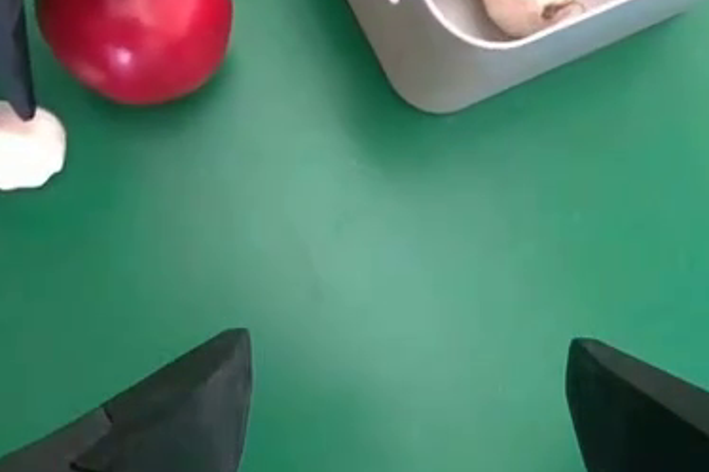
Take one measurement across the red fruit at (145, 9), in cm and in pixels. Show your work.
Actual span ≈ 6.9 cm
Edges: (36, 9), (232, 9)
Apparent span = 232 - 36 = 196 px
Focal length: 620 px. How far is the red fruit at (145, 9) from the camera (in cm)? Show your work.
Distance from the camera = focal length × actual span / apparent span = 620 × 6.9 / 196 = 21.8 cm
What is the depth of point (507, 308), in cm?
27.7
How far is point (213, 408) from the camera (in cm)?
8.3
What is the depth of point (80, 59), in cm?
22.0
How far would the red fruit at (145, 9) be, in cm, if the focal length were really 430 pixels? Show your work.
Distance from the camera = focal length × actual span / apparent span = 430 × 6.9 / 196 = 15.1 cm
